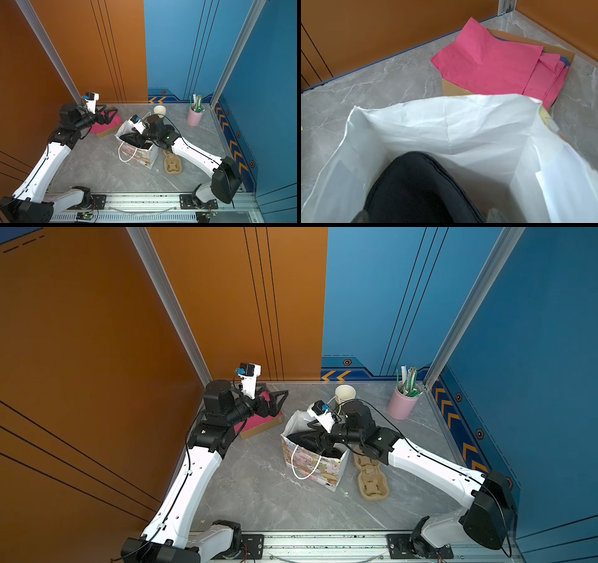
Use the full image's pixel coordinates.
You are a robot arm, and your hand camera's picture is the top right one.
how much distance between gripper fingers and the white-lined bag at 459,127
Measure in centimeters. No need to be exact. -> 6 cm
